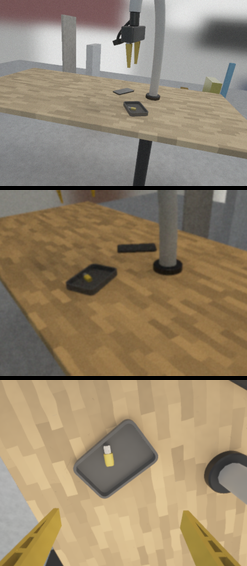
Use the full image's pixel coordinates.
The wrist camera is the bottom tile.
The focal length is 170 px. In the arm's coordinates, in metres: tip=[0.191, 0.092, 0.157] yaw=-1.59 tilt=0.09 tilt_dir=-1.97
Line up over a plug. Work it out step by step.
Plug: at (108, 456)
Spot straight below the gripper: (112, 440)
Error right in the picture ≈ -0.007 m
Error up in the picture ≈ -0.026 m
Picture right, in the arm's axes = (cos(yaw), sin(yaw)) = (cos(-1.59), sin(-1.59)) = (-0.019, -1.000)
Picture up, in the arm's axes = (-sin(yaw), cos(yaw)) = (1.000, -0.019)
Move = error right * picture right + error up * picture up = -0.007 * (-0.019, -1.000) + (-0.026) * (1.000, -0.019) = (-0.026, 0.007) m
Target = tip + move = (0.191, 0.092) + (-0.026, 0.007) = (0.165, 0.099) m
Distance to move = sqrt((-0.026)^2 + 0.007^2) = 0.027 m
Lined up to begin with (within 0.02 m)? 0.027 >= 0.02, so no
